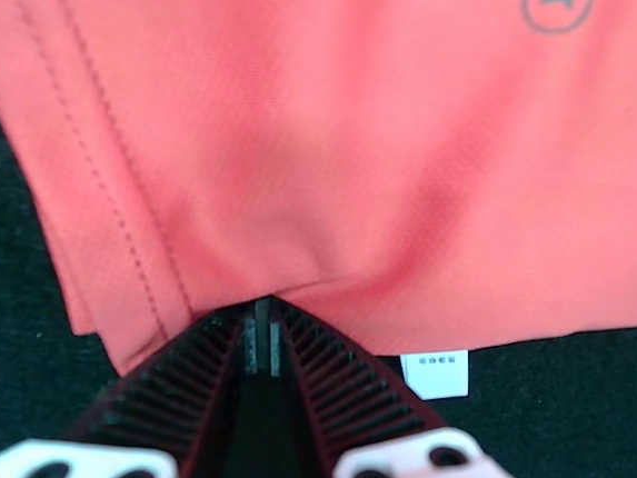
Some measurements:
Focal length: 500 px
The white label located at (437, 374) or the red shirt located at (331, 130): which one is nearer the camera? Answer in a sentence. From the camera's viewpoint, the closer of the white label located at (437, 374) and the red shirt located at (331, 130) is the red shirt.
